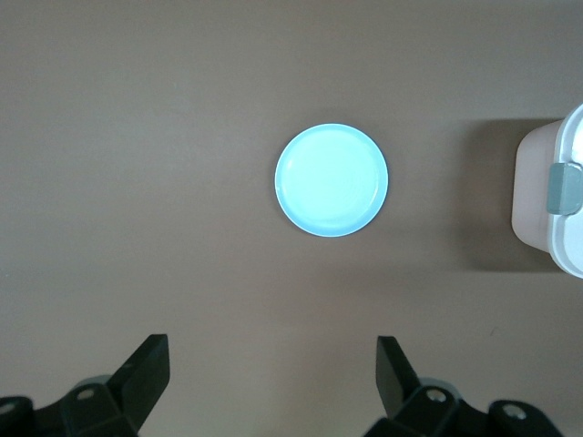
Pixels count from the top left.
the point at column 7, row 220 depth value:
625mm
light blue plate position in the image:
column 332, row 180
